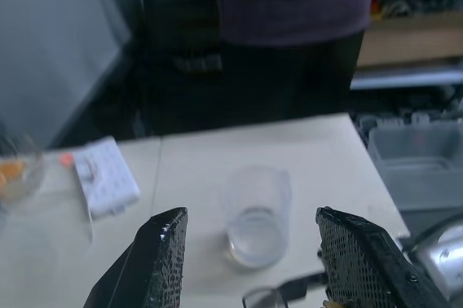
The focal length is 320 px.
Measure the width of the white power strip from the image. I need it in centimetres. 8.7
